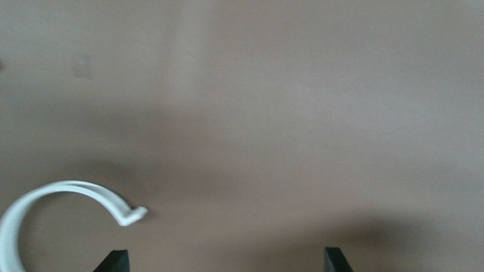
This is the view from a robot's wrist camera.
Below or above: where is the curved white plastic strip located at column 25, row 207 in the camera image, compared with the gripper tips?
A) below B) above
B
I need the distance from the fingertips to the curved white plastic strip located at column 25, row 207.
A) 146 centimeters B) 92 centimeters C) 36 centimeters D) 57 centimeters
C
